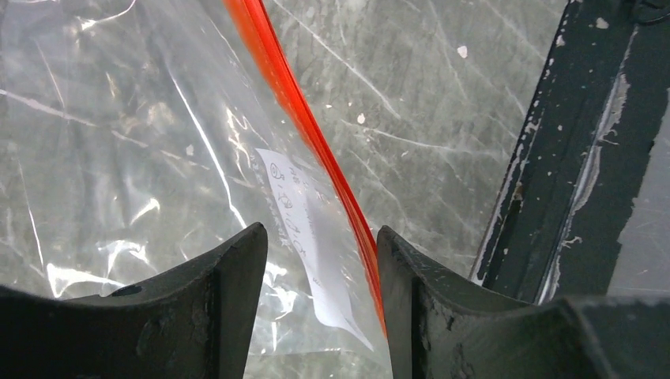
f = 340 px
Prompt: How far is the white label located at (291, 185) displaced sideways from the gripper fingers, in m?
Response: My estimate is 0.030 m left.

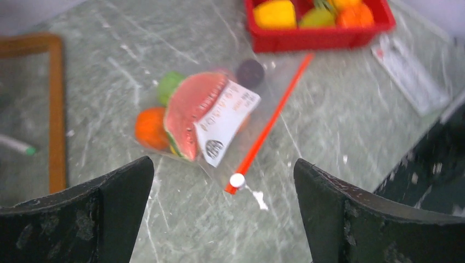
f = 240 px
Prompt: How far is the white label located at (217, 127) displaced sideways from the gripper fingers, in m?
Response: My estimate is 0.013 m left.

